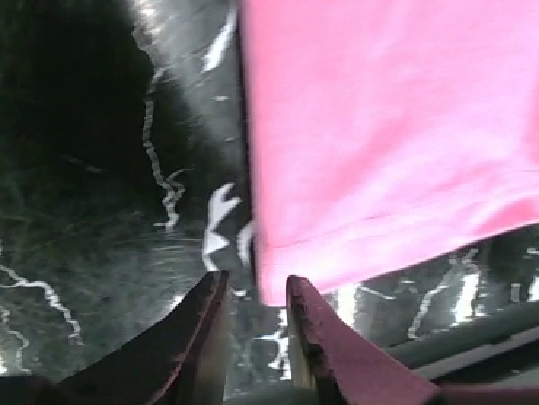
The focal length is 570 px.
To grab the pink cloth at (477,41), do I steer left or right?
right
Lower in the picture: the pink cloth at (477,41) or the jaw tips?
the jaw tips
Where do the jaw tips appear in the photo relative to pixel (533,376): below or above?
above
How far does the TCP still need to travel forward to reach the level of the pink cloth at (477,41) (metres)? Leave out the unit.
0.059
